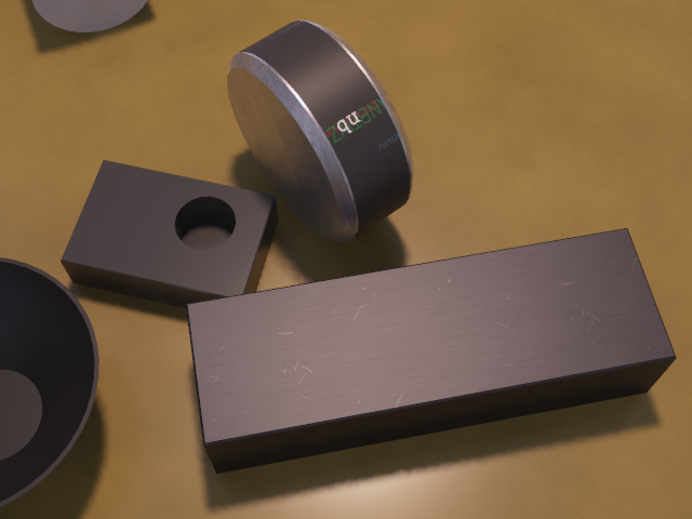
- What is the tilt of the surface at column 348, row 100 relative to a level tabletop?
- 23°.
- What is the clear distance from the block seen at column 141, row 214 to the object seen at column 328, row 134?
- 0.2 inches.
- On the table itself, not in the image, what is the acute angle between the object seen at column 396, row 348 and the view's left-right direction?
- 11°.
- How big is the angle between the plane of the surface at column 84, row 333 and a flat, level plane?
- 58°.
